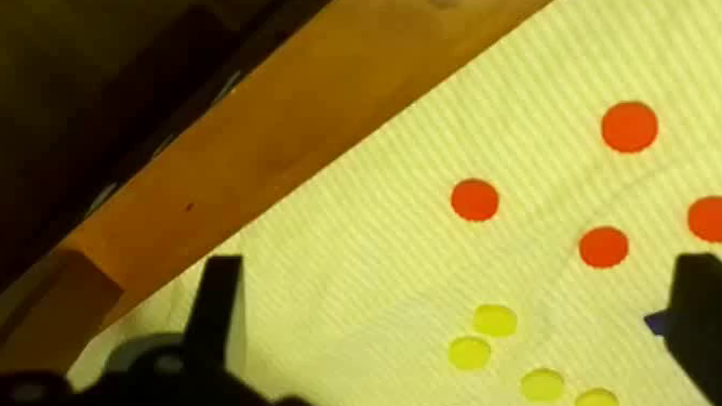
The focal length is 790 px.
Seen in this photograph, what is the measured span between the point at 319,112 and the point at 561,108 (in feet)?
0.521

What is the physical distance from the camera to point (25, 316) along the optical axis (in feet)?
1.549

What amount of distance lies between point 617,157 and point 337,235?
0.198m

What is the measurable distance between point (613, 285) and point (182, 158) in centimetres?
30.6

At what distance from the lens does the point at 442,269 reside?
0.578 meters

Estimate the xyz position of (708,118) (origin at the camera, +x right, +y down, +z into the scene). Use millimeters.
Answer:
(202, -49, 474)

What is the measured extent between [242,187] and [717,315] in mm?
345

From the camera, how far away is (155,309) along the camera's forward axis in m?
0.658

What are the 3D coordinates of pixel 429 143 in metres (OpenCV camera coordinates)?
(0.045, -0.039, 0.524)

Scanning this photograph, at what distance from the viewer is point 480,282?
22.77 inches

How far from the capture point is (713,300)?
148 mm

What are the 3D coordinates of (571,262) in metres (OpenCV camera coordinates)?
(0.143, 0.041, 0.553)

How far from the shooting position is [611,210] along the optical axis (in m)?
0.524

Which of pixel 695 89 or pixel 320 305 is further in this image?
pixel 320 305

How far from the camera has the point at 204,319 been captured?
0.128 m

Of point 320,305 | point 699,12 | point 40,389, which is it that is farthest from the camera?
point 320,305

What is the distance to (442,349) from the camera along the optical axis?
0.625 m

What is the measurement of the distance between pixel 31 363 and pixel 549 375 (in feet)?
1.230

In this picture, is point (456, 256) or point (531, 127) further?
point (456, 256)

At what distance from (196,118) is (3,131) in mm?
1328

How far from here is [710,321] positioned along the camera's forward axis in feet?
0.491

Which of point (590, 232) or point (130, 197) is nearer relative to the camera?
point (130, 197)

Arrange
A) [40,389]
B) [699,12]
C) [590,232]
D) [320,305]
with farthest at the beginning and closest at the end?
[320,305], [590,232], [699,12], [40,389]
